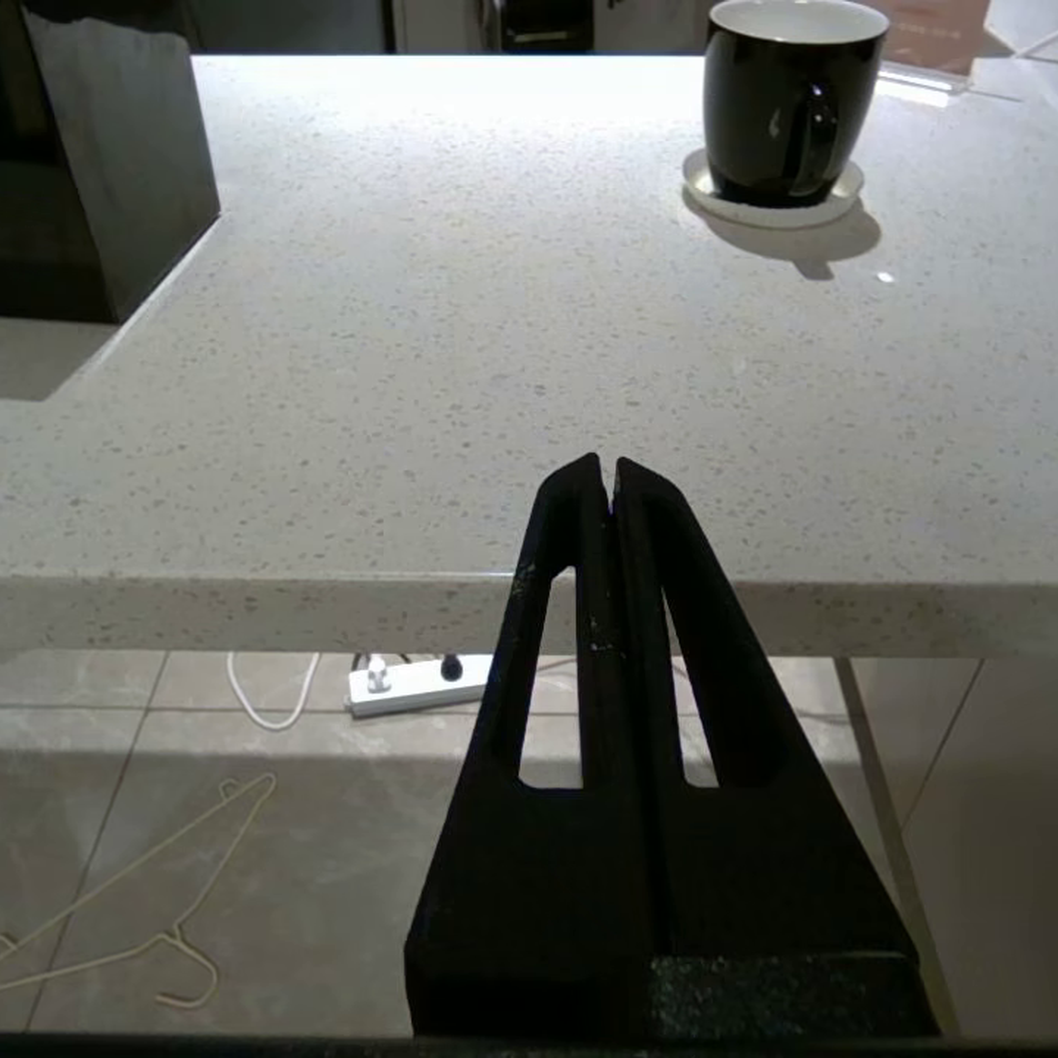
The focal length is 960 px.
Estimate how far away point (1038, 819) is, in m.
0.815
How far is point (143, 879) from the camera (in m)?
1.171
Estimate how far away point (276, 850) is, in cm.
119.3
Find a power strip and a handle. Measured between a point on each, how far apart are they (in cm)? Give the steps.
Power strip: at (416, 688), depth ≈ 134.5 cm
Handle: at (814, 134), depth ≈ 49.4 cm
Offset across the image ≈ 51.1 cm
Depth offset = 134.5 - 49.4 = 85.1 cm
Distance = sqrt(offset across the image^2 + depth offset^2) = sqrt(51.1^2 + 85.1^2) = 99.3 cm
